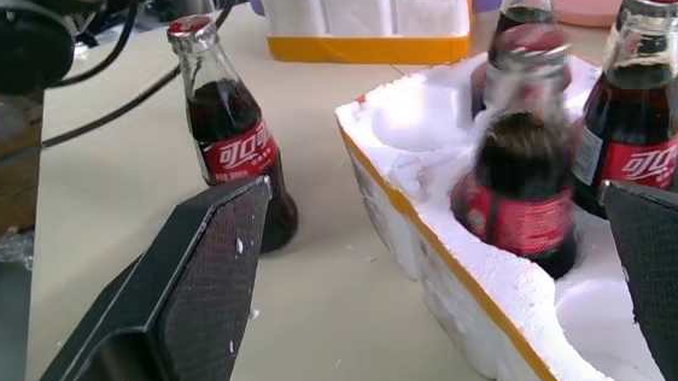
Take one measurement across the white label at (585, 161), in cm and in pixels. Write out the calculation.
True span ~ 2.7 cm
Edge pixels: (581, 180), (593, 134)
Span in pixels = sqrt((593 - 581)**2 + (180 - 134)**2) = 48 px
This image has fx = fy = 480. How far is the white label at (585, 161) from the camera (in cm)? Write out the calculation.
Distance from the camera = focal length * true span / span in pixels = 480 * 2.7 / 48 = 27.0 cm
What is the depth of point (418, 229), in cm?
25.2
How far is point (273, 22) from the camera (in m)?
0.561
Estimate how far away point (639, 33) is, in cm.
21.9
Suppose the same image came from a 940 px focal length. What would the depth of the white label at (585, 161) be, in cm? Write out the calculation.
Distance from the camera = focal length * true span / span in pixels = 940 * 2.7 / 48 = 52.9 cm
